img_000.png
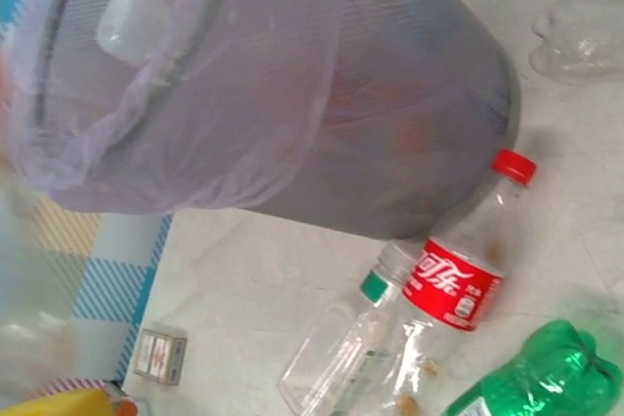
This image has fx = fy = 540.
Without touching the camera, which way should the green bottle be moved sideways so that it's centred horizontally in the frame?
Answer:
Left.
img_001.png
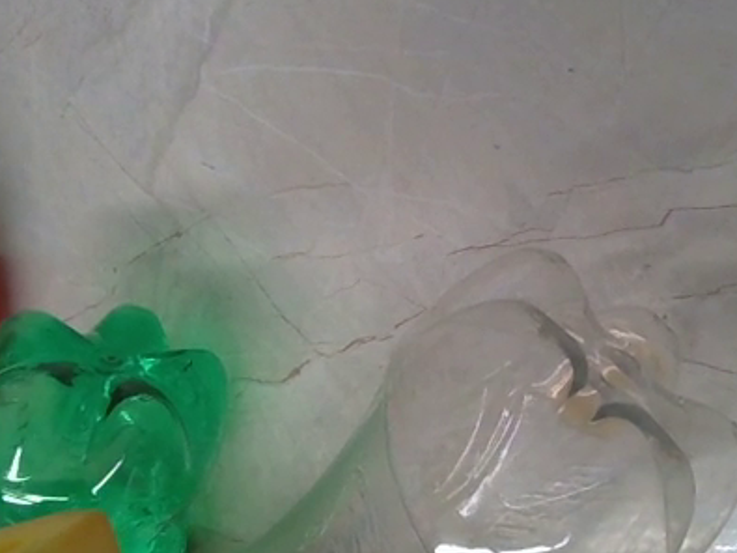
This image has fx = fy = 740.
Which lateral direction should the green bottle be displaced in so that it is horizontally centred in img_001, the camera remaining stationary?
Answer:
Right.
